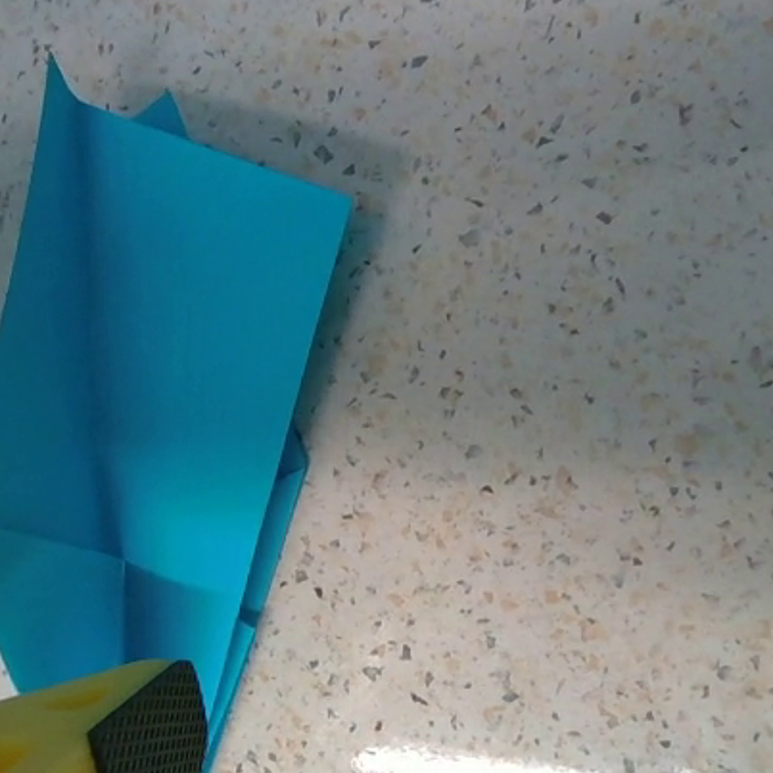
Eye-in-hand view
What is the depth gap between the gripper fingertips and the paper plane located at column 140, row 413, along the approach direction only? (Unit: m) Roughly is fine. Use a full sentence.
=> Only counting the approach direction, the paper plane located at column 140, row 413 is forward of the fingertip plane by 0.09 meters.
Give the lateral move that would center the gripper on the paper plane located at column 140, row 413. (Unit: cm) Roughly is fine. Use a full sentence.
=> I need to move sideways to line up with the paper plane located at column 140, row 413, and the move is 8 centimeters to the left.
